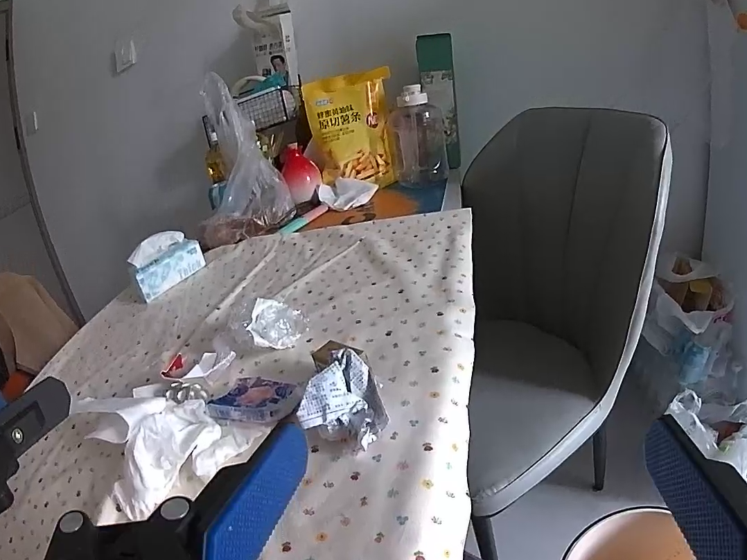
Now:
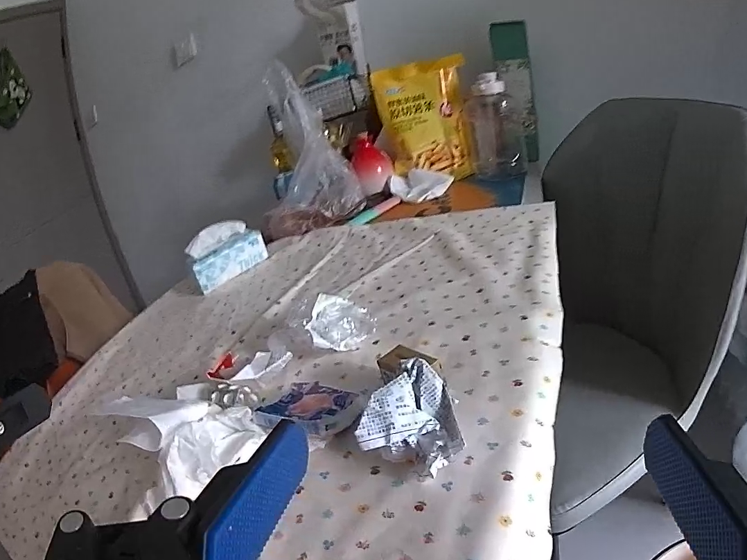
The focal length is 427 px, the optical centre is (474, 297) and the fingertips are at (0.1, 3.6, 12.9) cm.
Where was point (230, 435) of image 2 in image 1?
[186, 427]
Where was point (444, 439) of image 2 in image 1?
[372, 417]
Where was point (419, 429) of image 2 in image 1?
[350, 408]
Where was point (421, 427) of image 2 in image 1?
[352, 407]
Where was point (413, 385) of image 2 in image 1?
[343, 371]
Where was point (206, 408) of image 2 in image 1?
[164, 403]
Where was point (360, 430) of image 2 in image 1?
[300, 411]
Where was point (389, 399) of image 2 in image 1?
[323, 384]
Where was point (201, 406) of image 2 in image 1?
[159, 401]
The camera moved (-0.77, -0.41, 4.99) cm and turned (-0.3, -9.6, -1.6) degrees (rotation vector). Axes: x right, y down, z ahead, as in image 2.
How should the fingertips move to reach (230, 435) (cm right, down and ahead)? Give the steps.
In image 1: (186, 427)
Lens distortion: too large to triangulate
Depth by eye ~ 26.9 cm
Right of the camera ~ -18.2 cm
Down from the camera ~ 10.3 cm
Offset = (right, down, depth) - fingertips = (-18.2, 10.3, 26.9) - (0.1, 3.6, 12.9) = (-18.3, 6.7, 14.0) cm
Is that point where the fingertips would close? no
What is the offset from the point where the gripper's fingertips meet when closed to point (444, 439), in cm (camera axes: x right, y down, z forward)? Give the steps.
In image 1: (372, 417)
Lens distortion: small
With the camera's turn undone = (372, 417) rotated by (0.3, 9.6, 1.6) degrees = (442, 410)
Disparity in y = 410 - 439 = -29 px
Pixels from centre = 410 - 297 = 113 px
Depth = (focal length * move down - pixels from centre * move ahead) / disparity = (427 * (-0.41) - 113 * 4.99) / (-29) = (-175.07 - 563.87) / (-29) = -738.94 / (-29) = 25.5 cm
Right of the camera ~ -1.8 cm
Down from the camera ~ 8.8 cm
Offset = (right, down, depth) - fingertips = (-1.8, 8.8, 25.5) - (0.1, 3.6, 12.9) = (-1.9, 5.2, 12.6) cm
Is that point where the fingertips would close? no
